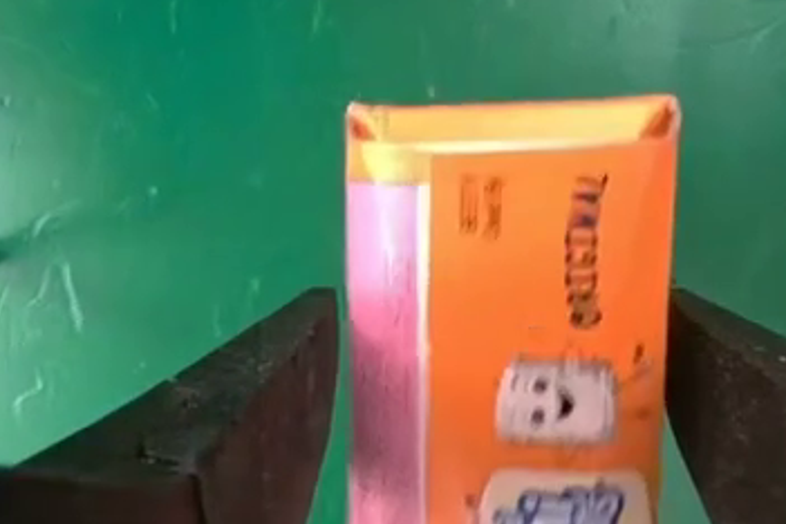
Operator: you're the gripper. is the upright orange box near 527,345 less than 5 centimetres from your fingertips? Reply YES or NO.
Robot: YES
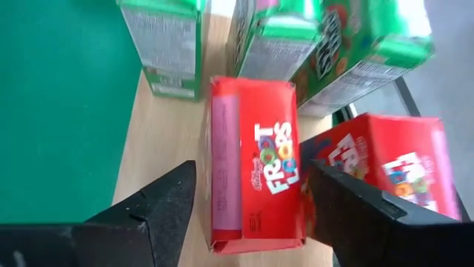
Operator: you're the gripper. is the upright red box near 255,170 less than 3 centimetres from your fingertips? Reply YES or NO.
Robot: YES
